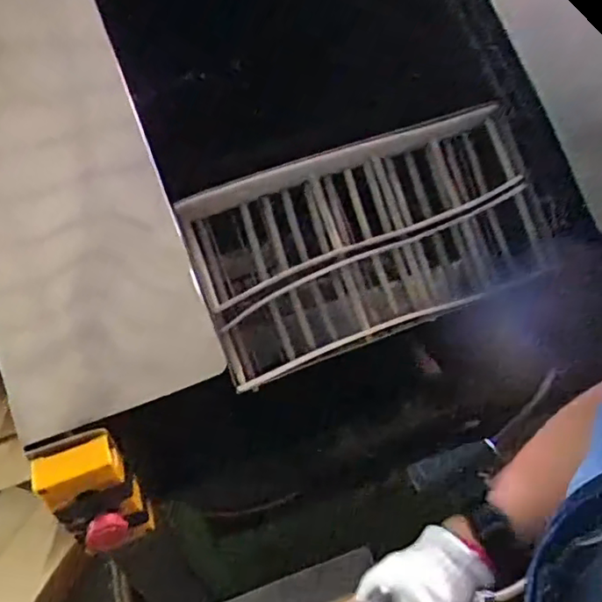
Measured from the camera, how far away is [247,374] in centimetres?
68.5

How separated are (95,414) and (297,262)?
0.28 meters

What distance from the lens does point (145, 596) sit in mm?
751

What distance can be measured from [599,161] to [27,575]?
4.333 ft

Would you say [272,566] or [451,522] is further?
[272,566]

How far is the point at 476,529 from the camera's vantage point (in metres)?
0.45

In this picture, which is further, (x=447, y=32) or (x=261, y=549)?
(x=261, y=549)

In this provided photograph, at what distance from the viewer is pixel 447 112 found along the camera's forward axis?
2.407 feet

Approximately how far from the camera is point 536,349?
791 mm

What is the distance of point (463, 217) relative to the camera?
2.377 ft

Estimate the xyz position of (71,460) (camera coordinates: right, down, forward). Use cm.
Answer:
(-20.9, 14.5, 53.7)

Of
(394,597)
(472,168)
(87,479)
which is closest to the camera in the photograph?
(394,597)

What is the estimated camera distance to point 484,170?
821 mm

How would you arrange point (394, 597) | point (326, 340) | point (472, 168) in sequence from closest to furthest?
point (394, 597), point (326, 340), point (472, 168)

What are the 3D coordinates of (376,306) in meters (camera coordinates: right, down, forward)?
(0.093, 0.007, 0.733)

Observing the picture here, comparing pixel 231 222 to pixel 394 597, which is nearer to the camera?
pixel 394 597

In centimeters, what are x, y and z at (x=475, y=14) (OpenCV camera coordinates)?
(16.2, -26.7, 55.0)

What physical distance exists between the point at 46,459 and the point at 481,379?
55.8 cm

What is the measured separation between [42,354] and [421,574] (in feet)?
1.25

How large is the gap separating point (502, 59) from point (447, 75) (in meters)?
0.06

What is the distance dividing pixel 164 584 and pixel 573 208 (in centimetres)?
69.7

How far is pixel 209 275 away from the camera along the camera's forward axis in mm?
676

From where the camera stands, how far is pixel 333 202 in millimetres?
673
